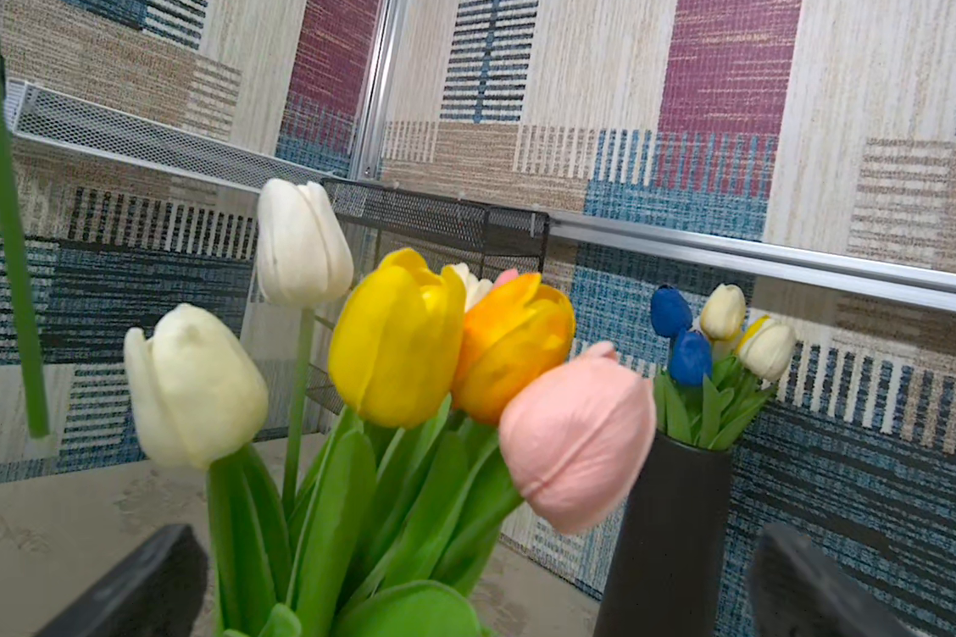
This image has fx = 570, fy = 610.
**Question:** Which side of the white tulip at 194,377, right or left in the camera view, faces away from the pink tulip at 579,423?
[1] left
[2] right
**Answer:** [1]

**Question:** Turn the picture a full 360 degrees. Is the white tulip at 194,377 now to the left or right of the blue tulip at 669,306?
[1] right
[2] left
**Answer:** [2]

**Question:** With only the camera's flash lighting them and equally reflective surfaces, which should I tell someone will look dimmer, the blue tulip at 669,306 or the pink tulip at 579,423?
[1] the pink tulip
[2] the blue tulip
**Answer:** [2]

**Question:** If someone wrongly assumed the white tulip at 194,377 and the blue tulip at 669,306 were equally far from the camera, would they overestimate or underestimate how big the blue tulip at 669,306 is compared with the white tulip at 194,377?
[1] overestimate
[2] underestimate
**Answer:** [2]

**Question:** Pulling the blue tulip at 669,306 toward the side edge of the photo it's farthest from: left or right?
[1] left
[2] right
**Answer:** [1]

